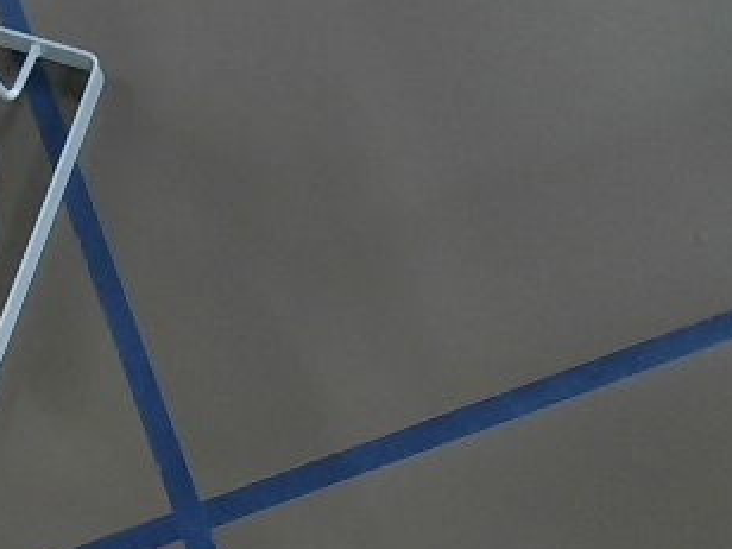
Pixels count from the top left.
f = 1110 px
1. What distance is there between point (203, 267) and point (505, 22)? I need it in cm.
14.5 cm
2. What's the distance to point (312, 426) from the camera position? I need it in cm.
38.0 cm
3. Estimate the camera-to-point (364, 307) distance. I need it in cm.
39.3 cm
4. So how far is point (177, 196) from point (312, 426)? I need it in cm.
9.6 cm
